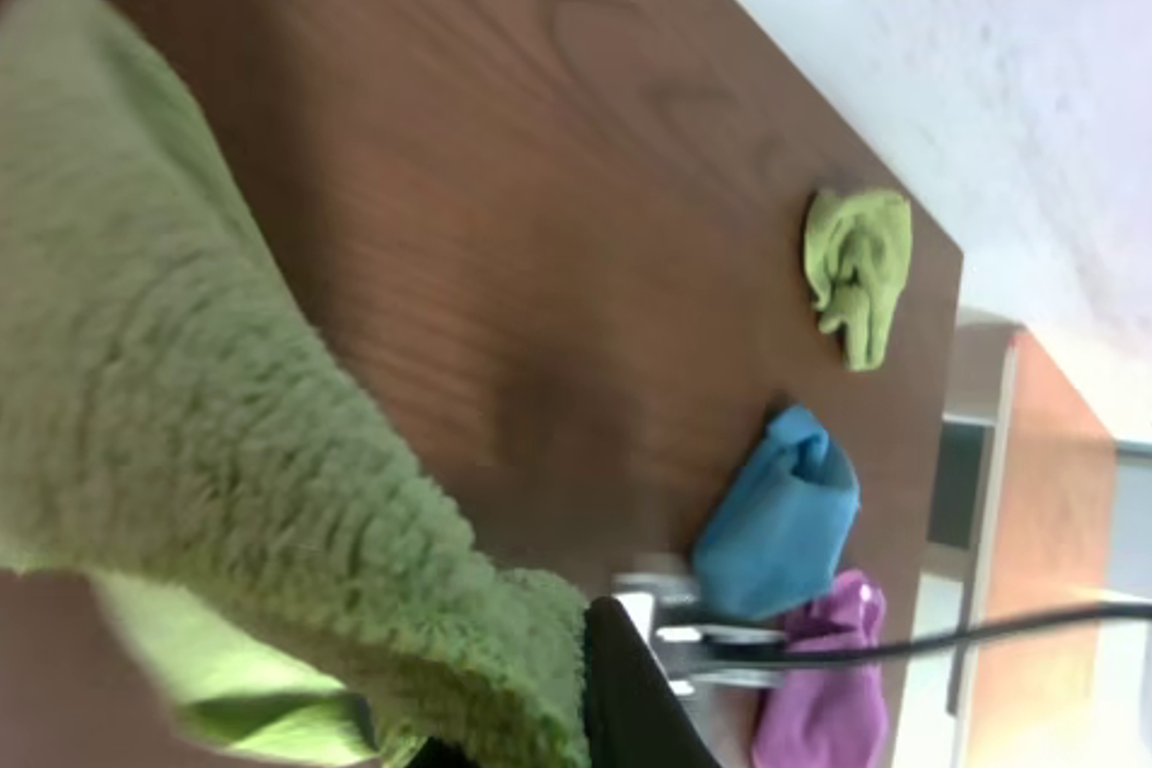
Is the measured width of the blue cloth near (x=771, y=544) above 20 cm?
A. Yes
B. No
B
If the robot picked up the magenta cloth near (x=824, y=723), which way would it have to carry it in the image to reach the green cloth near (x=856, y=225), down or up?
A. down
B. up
B
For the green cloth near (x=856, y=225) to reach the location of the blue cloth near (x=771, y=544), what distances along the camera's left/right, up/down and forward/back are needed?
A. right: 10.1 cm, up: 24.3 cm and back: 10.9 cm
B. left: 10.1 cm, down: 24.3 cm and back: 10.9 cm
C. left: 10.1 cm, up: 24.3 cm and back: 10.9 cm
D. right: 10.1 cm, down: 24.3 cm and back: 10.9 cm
B
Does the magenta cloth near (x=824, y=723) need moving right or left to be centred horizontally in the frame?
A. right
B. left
B
